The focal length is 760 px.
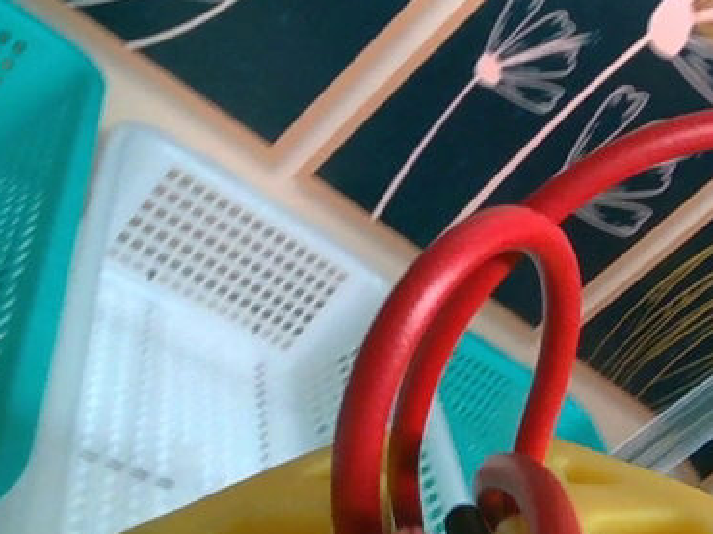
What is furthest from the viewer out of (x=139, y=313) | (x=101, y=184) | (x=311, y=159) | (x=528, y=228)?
(x=311, y=159)

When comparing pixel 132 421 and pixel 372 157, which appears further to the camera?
pixel 372 157

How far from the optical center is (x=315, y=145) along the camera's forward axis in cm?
62.3

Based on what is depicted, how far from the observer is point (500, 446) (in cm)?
74.5

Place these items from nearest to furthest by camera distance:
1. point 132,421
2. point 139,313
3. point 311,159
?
1. point 132,421
2. point 139,313
3. point 311,159

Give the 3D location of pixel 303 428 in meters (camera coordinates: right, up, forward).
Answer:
(-0.038, -0.119, 0.586)

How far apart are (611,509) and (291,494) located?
3.1cm

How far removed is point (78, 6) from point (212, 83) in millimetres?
105

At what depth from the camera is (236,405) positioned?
1.827 ft

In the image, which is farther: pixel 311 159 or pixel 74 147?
pixel 311 159

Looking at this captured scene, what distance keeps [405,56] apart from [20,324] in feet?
1.187

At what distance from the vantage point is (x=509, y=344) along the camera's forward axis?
0.799 meters

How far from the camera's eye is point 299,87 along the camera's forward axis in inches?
23.28

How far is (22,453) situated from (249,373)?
30.8 cm

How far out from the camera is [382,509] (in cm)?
7.5

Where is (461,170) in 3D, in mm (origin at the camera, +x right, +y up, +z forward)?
(93, 85, 660)

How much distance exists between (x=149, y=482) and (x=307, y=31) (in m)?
0.326

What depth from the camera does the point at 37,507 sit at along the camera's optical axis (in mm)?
394

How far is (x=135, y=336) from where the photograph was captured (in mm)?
530

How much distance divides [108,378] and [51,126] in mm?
158

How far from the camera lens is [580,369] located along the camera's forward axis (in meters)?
0.844

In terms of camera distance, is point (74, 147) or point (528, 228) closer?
point (528, 228)

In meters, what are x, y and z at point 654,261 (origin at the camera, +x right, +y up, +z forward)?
(0.307, 0.005, 0.761)
